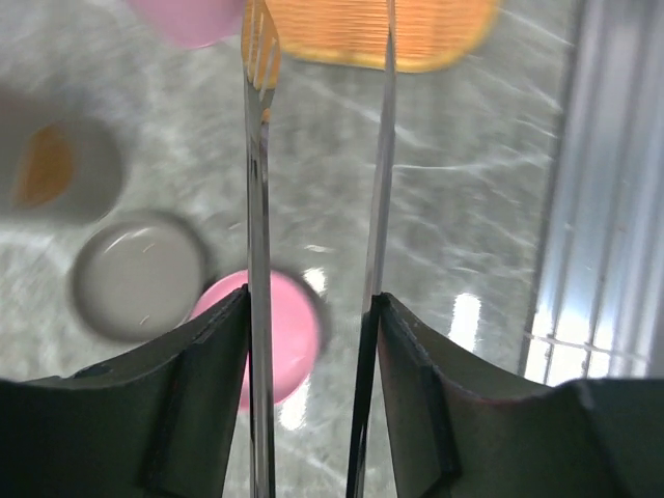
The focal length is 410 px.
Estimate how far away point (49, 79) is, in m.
0.384
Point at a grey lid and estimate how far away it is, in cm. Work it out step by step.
Pixel: (139, 270)
Edge pixels: (76, 308), (202, 248)
Apparent size = sqrt((202 - 76)^2 + (308 - 248)^2) = 140 px
Actual size ≈ 11.4 cm
Depth = focal length * actual size / apparent size = 410 * 11.4 / 140 = 33.4 cm
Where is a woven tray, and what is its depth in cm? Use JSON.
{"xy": [330, 31], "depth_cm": 33.2}
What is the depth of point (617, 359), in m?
0.318
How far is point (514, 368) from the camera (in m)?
0.330
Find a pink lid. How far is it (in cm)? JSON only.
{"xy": [296, 327], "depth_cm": 34.4}
